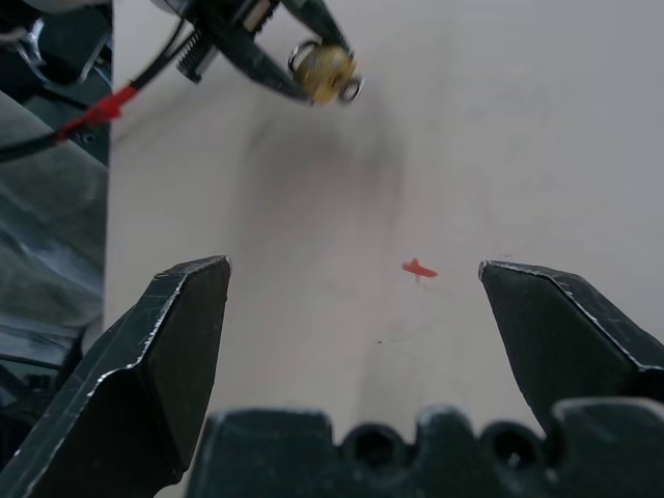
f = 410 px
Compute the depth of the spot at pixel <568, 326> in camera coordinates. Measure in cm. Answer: 7 cm or so.
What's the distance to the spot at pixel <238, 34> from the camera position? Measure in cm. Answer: Somewhere near 21 cm.
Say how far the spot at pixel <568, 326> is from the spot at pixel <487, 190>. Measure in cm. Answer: They're about 13 cm apart.
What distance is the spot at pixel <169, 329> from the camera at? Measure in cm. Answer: The depth is 6 cm.
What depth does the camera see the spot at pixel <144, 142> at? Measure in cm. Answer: Approximately 31 cm.
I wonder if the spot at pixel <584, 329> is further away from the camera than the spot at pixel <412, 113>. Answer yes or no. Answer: No.
